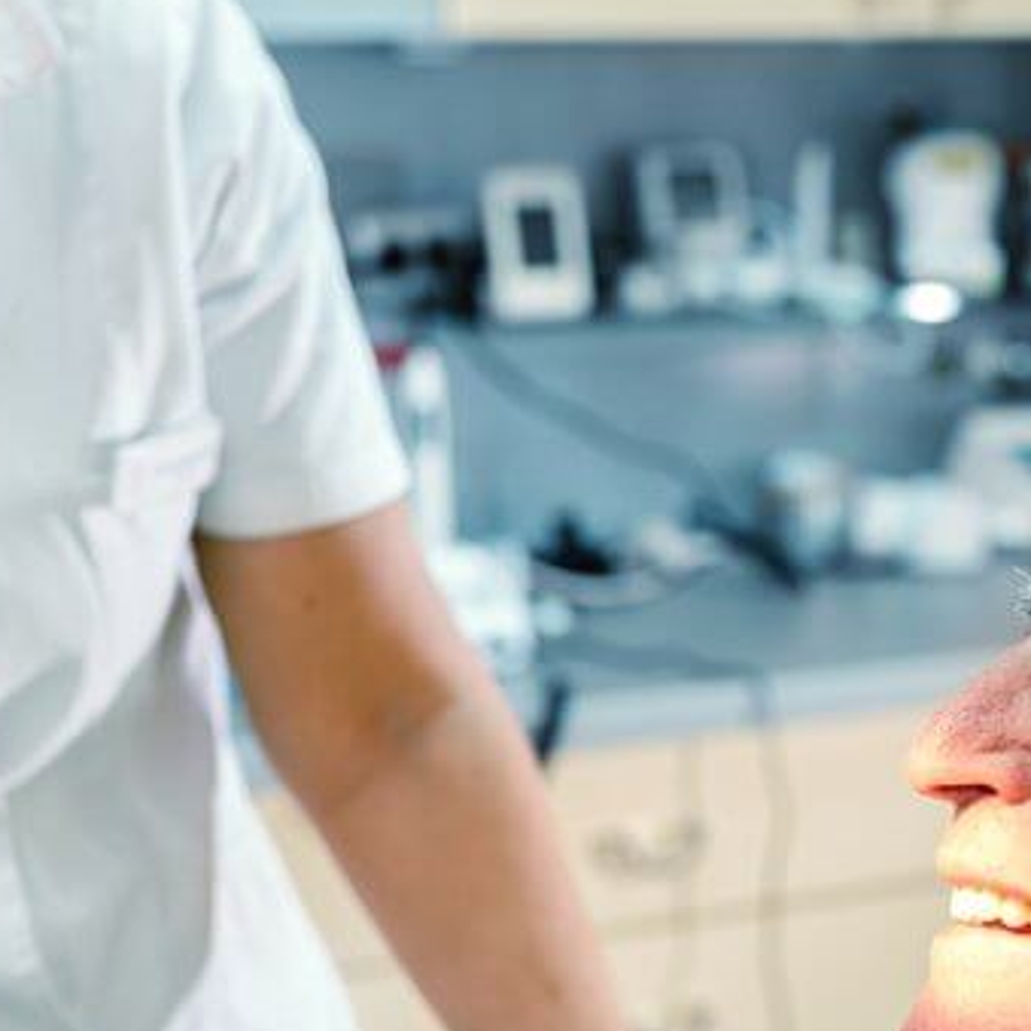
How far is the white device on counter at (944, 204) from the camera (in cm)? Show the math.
Endpoints: (964, 129), (964, 298)
Actual size ≈ 21.1 cm
Size in pixels = 298 − 129 = 169 px
Focal length ≈ 2660 px
Depth = focal length × actual size / size in pixels = 2660 × 21.1 / 169 = 332.1 cm
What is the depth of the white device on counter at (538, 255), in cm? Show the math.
Endpoints: (538, 163), (538, 326)
Actual size ≈ 18.9 cm
Size in pixels = 326 − 163 = 163 px
Depth = focal length × actual size / size in pixels = 2660 × 18.9 / 163 = 308.4 cm
